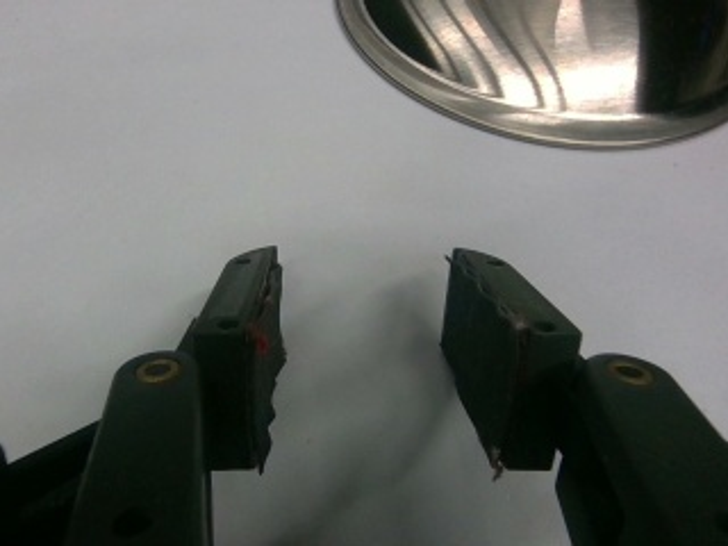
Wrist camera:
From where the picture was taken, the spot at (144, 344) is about 108 millimeters away.
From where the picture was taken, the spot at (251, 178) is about 134 millimeters away.
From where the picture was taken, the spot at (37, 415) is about 99 millimeters away.
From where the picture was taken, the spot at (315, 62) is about 159 millimeters away.
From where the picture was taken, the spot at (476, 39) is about 161 millimeters away.
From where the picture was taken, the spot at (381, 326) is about 115 millimeters away.
